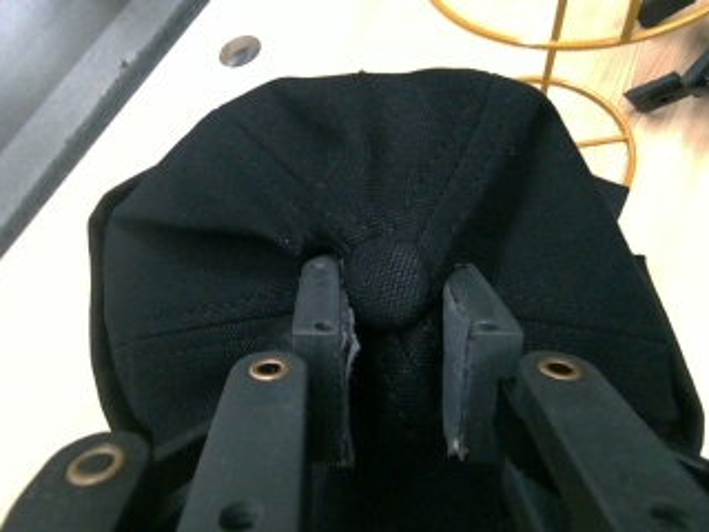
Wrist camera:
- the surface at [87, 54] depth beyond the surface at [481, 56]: 1.039 m
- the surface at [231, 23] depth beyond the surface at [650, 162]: 0.159 m
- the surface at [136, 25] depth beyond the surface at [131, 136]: 1.007 m
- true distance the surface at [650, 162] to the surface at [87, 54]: 1.659 m
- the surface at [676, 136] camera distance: 0.382 m
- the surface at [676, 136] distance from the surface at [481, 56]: 0.177 m
